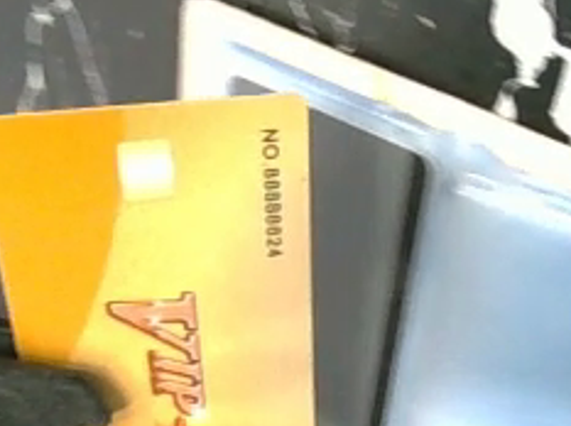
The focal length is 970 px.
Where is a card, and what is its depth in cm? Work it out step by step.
Location: (150, 226)
Edge pixels: (11, 318), (310, 295)
Size in the image = √((310 - 11)² + (318 - 295)²) = 300 px
True size ≈ 5.2 cm
Depth = focal length · true size / size in the image = 970 · 5.2 / 300 = 16.8 cm
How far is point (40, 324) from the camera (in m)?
0.168
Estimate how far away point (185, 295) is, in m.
0.172
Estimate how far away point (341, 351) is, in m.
0.212
